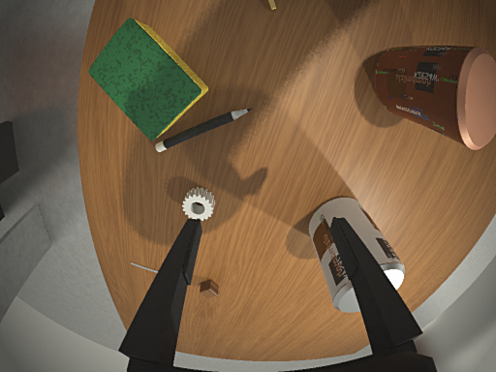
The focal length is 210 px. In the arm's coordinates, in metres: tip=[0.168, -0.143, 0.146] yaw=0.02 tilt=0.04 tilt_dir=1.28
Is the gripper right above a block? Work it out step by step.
Block: at (209, 289)
Where the gripper would land: (257, 151)
Gap right in the image: about -0.065 m
Gap up in the image: about -0.198 m
Image right, in the arm's axes = (cos(yaw), sin(yaw)) = (cos(0.02), sin(0.02)) = (1.000, 0.020)
Image up, in the arm's axes = (-sin(yaw), cos(yaw)) = (-0.020, 1.000)
Move = gap right * image right + gap up * image up = -0.065 * (1.000, 0.020) + (-0.198) * (-0.020, 1.000) = (-0.061, -0.199) m
Goal = tip + move = (0.168, -0.143) + (-0.061, -0.199) = (0.107, -0.342) m
Distance to move = sqrt((-0.061)^2 + (-0.199)^2) = 0.208 m
Lined up (within 0.02 m)? 0.208 >= 0.02, so no
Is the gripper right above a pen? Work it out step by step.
Pen: at (200, 129)
Where the gripper would land: (257, 151)
Gap right in the image: about -0.052 m
Gap up in the image: about 0.025 m
Image right, in the arm's axes = (cos(yaw), sin(yaw)) = (cos(0.02), sin(0.02)) = (1.000, 0.020)
Image up, in the arm's axes = (-sin(yaw), cos(yaw)) = (-0.020, 1.000)
Move = gap right * image right + gap up * image up = -0.052 * (1.000, 0.020) + 0.025 * (-0.020, 1.000) = (-0.052, 0.024) m
Goal = tip + move = (0.168, -0.143) + (-0.052, 0.024) = (0.116, -0.119) m
Distance to move = sqrt((-0.052)^2 + 0.024^2) = 0.057 m
Lined up (within 0.02 m)? 0.057 >= 0.02, so no
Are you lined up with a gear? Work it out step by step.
Gear: at (197, 208)
Where the gripper would land: (257, 151)
Gap right in the image: about -0.064 m
Gap up in the image: about -0.063 m
Image right, in the arm's axes = (cos(yaw), sin(yaw)) = (cos(0.02), sin(0.02)) = (1.000, 0.020)
Image up, in the arm's axes = (-sin(yaw), cos(yaw)) = (-0.020, 1.000)
Move = gap right * image right + gap up * image up = -0.064 * (1.000, 0.020) + (-0.063) * (-0.020, 1.000) = (-0.063, -0.064) m
Goal = tip + move = (0.168, -0.143) + (-0.063, -0.064) = (0.105, -0.207) m
Distance to move = sqrt((-0.063)^2 + (-0.064)^2) = 0.090 m
Lined up (within 0.02 m)? 0.090 >= 0.02, so no
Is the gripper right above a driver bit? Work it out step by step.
Driver bit: at (144, 267)
Where the gripper would land: (257, 151)
Gap right in the image: about -0.169 m
Gap up in the image: about -0.180 m
Image right, in the arm's axes = (cos(yaw), sin(yaw)) = (cos(0.02), sin(0.02)) = (1.000, 0.020)
Image up, in the arm's axes = (-sin(yaw), cos(yaw)) = (-0.020, 1.000)
Move = gap right * image right + gap up * image up = -0.169 * (1.000, 0.020) + (-0.180) * (-0.020, 1.000) = (-0.165, -0.183) m
Goal = tip + move = (0.168, -0.143) + (-0.165, -0.183) = (0.003, -0.326) m
Distance to move = sqrt((-0.165)^2 + (-0.183)^2) = 0.246 m
Lined up (within 0.02 m)? 0.246 >= 0.02, so no
